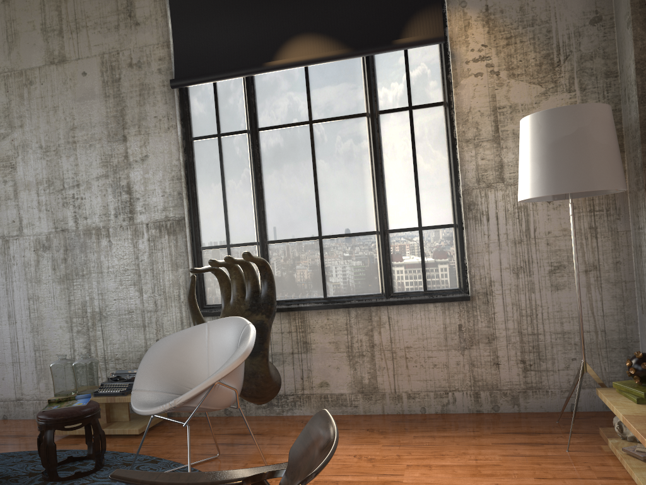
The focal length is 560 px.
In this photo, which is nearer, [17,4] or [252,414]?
[252,414]

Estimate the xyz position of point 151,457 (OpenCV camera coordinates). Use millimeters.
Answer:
(-1287, 1479, 4202)

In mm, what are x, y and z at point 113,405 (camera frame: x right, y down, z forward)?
(-1882, 1295, 5016)

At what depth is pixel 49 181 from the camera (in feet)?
18.2

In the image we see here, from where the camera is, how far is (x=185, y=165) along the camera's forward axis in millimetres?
5278

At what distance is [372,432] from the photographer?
4356 millimetres

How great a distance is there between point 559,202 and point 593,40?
1.28 metres

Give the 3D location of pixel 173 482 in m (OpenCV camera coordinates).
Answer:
(-0.61, 0.90, 2.26)

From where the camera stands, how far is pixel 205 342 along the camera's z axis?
3.96 metres

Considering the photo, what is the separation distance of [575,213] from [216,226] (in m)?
3.11

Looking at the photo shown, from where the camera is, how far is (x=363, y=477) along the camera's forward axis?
11.5ft

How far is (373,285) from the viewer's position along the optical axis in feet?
16.2

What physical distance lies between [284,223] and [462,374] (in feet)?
6.70

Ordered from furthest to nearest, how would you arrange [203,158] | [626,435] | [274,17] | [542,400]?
[203,158] → [274,17] → [542,400] → [626,435]

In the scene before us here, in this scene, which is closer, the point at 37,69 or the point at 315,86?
the point at 315,86

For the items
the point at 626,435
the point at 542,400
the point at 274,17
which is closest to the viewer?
the point at 626,435

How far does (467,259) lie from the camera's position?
4.62 meters

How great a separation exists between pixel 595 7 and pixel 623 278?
2.12 metres

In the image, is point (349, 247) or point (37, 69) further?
point (37, 69)

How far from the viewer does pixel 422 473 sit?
349 centimetres

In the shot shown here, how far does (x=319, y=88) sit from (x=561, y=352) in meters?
3.03

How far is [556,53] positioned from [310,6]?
6.84ft

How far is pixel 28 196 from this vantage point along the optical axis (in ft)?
18.4
